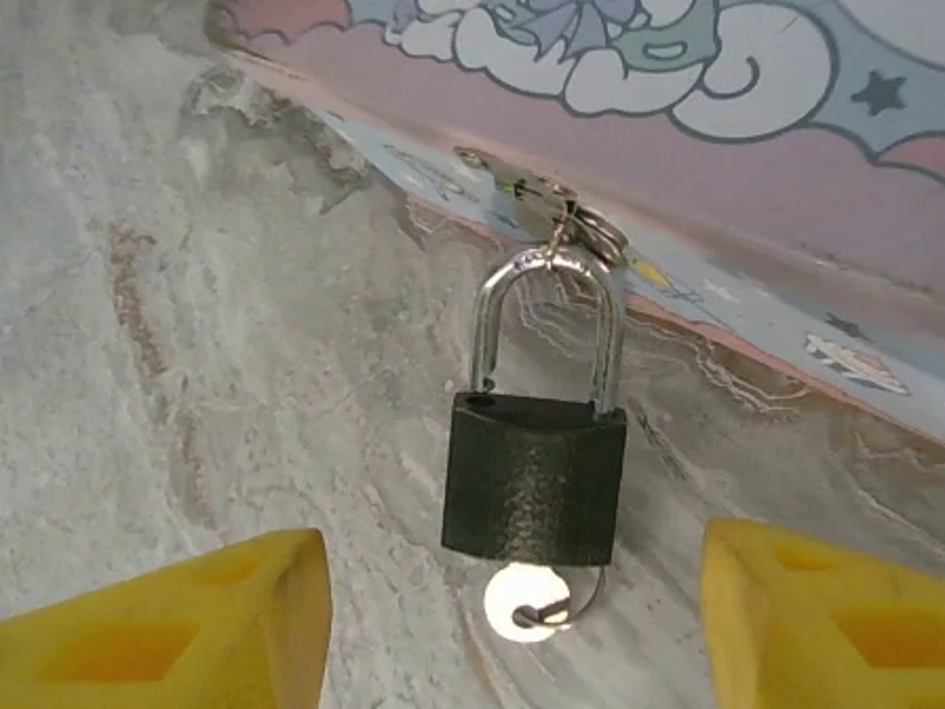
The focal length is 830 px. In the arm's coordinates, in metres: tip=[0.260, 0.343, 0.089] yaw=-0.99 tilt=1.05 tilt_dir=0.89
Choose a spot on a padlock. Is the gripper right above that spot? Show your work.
Padlock: pixel (536, 475)
Spot straight below the gripper: (700, 624)
Gap right in the picture ≈ -0.016 m
Gap up in the picture ≈ 0.023 m
Picture right, in the arm's axes = (cos(yaw), sin(yaw)) = (cos(-0.99), sin(-0.99)) = (0.549, -0.836)
Picture up, in the arm's axes = (-sin(yaw), cos(yaw)) = (0.836, 0.549)
Move = gap right * picture right + gap up * picture up = -0.016 * (0.549, -0.836) + 0.023 * (0.836, 0.549) = (0.010, 0.026) m
Target = tip + move = (0.260, 0.343) + (0.010, 0.026) = (0.270, 0.369) m
Length of the move = sqrt(0.010^2 + 0.026^2) = 0.028 m
Lined up (within 0.02 m)? 0.028 >= 0.02, so no
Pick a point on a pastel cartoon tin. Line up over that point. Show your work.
Pastel cartoon tin: pixel (758, 1)
Spot straight below the gripper: (700, 624)
Gap right in the picture ≈ 0.039 m
Gap up in the picture ≈ 0.065 m
Picture right, in the arm's axes = (cos(yaw), sin(yaw)) = (cos(-0.99), sin(-0.99)) = (0.549, -0.836)
Picture up, in the arm's axes = (-sin(yaw), cos(yaw)) = (0.836, 0.549)
Move = gap right * picture right + gap up * picture up = 0.039 * (0.549, -0.836) + 0.065 * (0.836, 0.549) = (0.076, 0.003) m
Target = tip + move = (0.260, 0.343) + (0.076, 0.003) = (0.336, 0.346) m
Length of the move = sqrt(0.076^2 + 0.003^2) = 0.076 m
Lined up already (within 0.02 m)? 0.076 >= 0.02, so no
